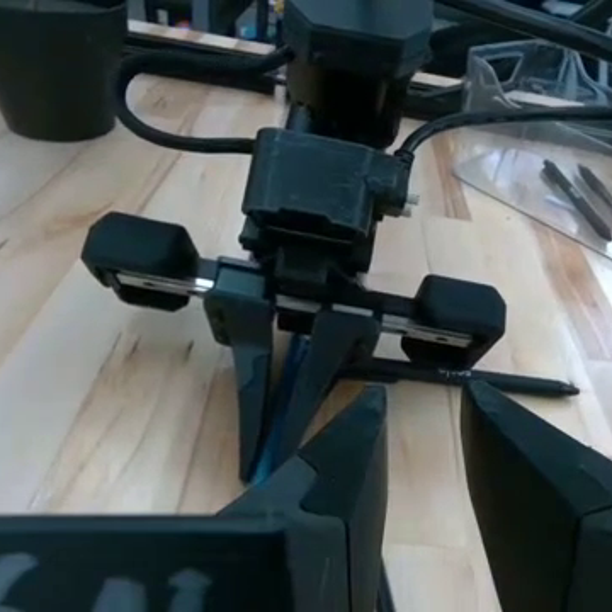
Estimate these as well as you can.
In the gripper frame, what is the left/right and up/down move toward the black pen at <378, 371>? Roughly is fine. Shift 1 cm to the left and 7 cm down.
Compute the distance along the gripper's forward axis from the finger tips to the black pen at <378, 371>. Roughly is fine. 17 cm ahead.
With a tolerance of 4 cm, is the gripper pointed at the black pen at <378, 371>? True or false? false
